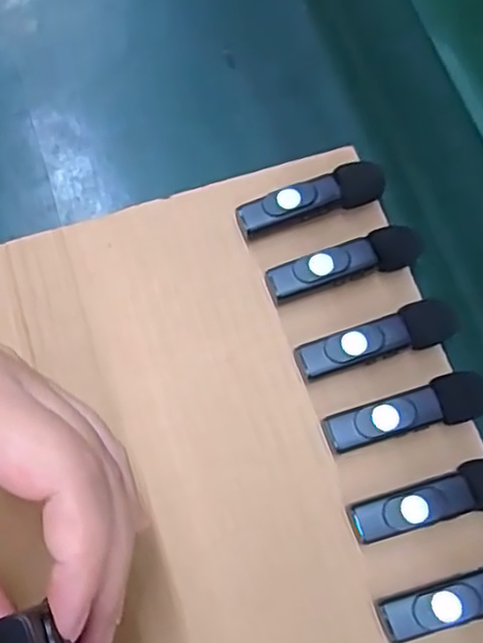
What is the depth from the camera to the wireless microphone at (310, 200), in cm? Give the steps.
Edges: (236, 218), (384, 174)
Actual size parallel to the image plane ≈ 6.8 cm
Size in pixels = √((384 − 236)² + (218 − 174)²) = 154 px
Focal length ≈ 670 px
Distance from the camera = focal length × actual size / size in pixels = 670 × 6.8 / 154 = 29.6 cm
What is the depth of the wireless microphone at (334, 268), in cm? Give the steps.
Edges: (266, 284), (421, 241)
Actual size parallel to the image plane ≈ 6.9 cm
Size in pixels = √((421 − 266)² + (284 − 241)²) = 161 px
Distance from the camera = focal length × actual size / size in pixels = 670 × 6.9 / 161 = 28.7 cm
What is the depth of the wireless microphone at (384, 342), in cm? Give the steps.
Edges: (298, 365), (454, 313)
Actual size parallel to the image plane ≈ 6.8 cm
Size in pixels = √((454 − 298)² + (365 − 313)²) = 164 px
Distance from the camera = focal length × actual size / size in pixels = 670 × 6.8 / 164 = 27.8 cm
